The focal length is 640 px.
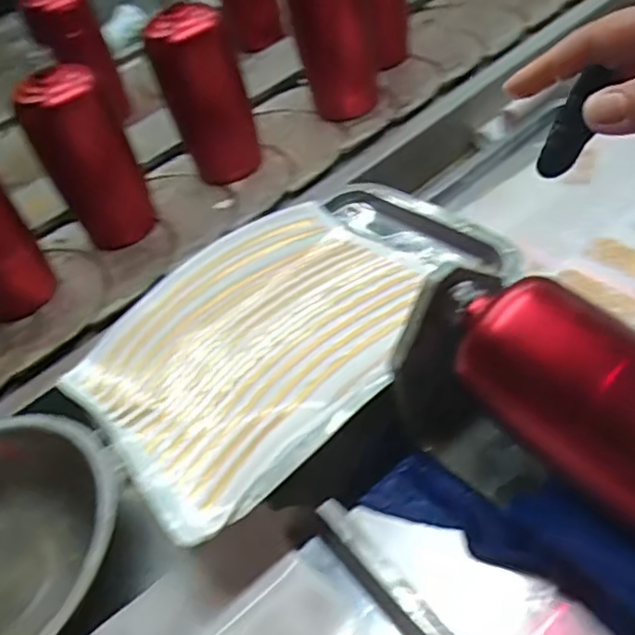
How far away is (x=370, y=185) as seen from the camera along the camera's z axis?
0.571 m

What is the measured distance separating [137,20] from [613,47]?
0.922 metres

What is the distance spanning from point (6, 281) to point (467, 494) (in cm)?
44.2

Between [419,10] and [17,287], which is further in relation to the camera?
[419,10]

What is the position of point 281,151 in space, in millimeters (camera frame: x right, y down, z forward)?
(-40, -185, 718)

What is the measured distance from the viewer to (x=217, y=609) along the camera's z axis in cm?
39.0

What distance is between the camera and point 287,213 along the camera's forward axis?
0.566 metres

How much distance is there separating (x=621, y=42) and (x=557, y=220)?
300 millimetres

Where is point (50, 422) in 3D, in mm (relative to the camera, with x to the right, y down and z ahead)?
(-195, 76, 471)

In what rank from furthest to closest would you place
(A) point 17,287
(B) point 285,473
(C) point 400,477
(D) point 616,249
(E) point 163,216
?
(E) point 163,216 > (A) point 17,287 > (D) point 616,249 > (C) point 400,477 > (B) point 285,473

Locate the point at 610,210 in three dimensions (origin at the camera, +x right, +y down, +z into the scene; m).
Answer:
(0.254, -0.092, 0.556)

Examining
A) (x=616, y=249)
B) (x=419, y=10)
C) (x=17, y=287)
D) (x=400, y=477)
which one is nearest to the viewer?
(x=400, y=477)

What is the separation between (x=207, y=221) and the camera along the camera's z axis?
65.1 cm

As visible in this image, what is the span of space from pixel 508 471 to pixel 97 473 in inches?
10.58

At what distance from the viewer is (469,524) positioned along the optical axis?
395mm

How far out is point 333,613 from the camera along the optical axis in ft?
1.233

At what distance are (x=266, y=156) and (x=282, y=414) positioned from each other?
403mm

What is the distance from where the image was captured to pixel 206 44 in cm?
59.7

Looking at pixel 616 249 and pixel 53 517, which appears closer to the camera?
pixel 53 517

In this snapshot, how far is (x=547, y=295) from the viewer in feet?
1.094

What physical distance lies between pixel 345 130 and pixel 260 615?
504 mm

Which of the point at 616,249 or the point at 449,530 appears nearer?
the point at 449,530

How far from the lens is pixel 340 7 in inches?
26.20
